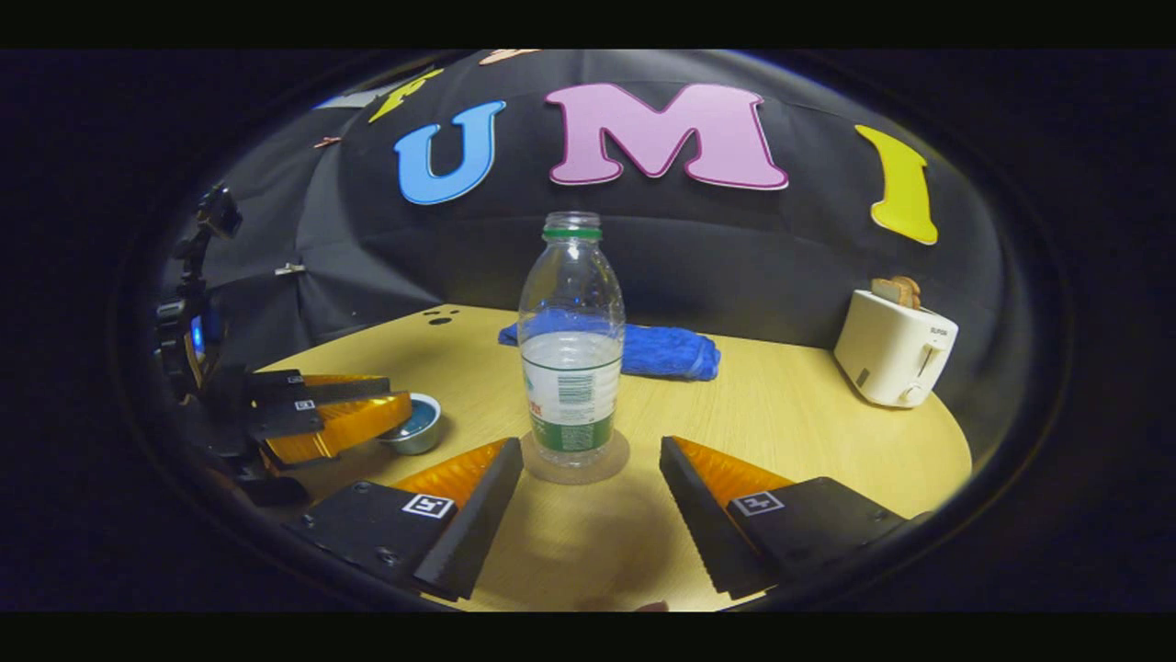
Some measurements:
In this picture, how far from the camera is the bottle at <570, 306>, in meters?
The bottle at <570, 306> sits about 0.151 m away.
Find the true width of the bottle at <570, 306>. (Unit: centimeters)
Probably around 6.3 cm.
